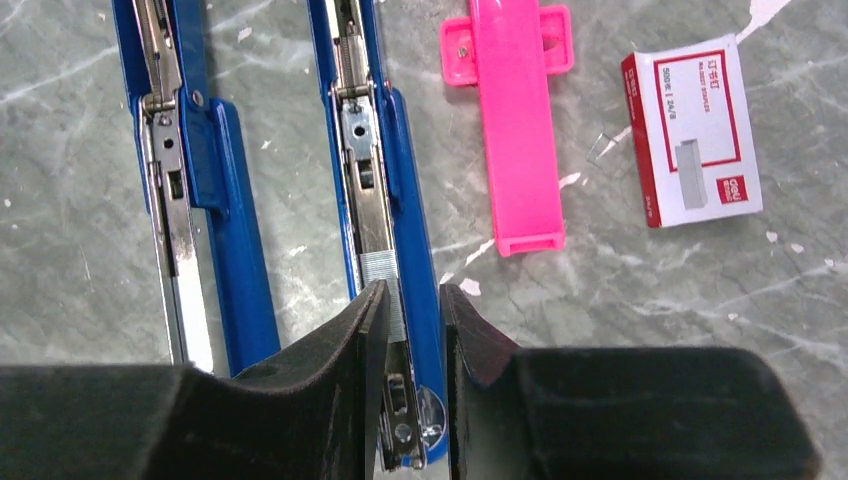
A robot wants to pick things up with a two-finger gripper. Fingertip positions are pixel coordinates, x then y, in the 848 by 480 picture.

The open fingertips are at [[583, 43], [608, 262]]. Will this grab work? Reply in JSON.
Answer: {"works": false, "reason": "misses"}

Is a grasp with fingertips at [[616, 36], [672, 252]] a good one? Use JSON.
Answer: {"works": true}

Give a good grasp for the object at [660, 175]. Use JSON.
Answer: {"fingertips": [[607, 148], [765, 123]]}

